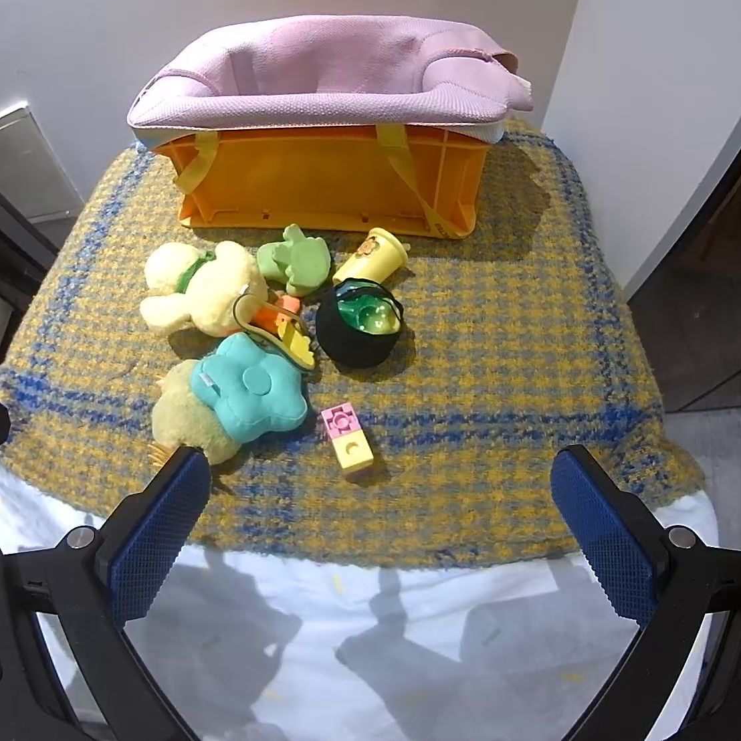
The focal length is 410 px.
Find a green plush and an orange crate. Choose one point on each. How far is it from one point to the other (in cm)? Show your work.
Green plush: pixel (297, 262), depth ≈ 31.1 cm
Orange crate: pixel (334, 178), depth ≈ 33.4 cm
Gap in the image plane ≈ 8.1 cm
Depth gap = 33.4 − 31.1 = 2.3 cm
Distance = √(gap in the image plane² + depth gap²) = √(8.1² + 2.3²) = 8.4 cm
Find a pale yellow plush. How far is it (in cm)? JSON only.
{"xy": [204, 304], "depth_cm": 27.4}
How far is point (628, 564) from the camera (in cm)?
6.5
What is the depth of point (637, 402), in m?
0.273
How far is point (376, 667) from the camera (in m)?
0.192
